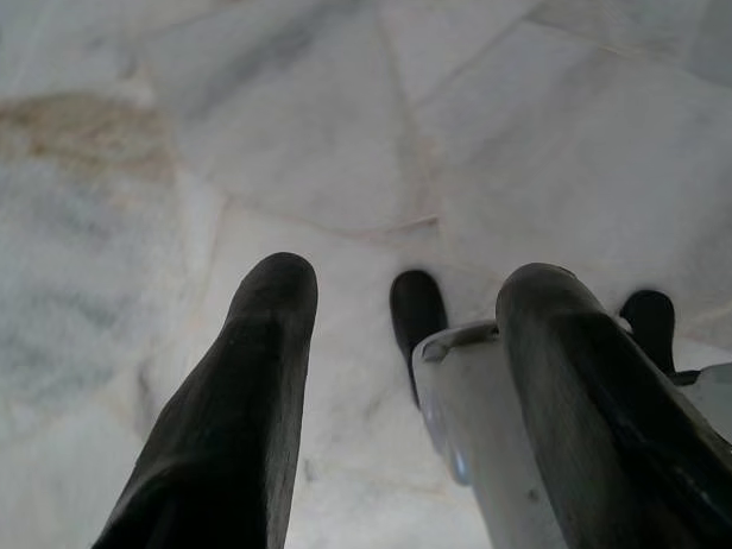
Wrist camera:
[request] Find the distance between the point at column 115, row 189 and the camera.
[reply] roughly 26.0 inches
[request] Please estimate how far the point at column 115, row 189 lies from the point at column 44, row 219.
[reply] roughly 4.2 inches
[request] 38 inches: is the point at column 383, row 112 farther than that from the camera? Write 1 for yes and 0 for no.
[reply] 0
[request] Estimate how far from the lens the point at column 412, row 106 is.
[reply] roughly 25.2 inches
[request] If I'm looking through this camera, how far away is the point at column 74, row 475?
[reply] roughly 27.4 inches
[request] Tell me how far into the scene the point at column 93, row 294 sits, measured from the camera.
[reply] roughly 26.4 inches
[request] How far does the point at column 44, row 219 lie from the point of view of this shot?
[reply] roughly 26.2 inches
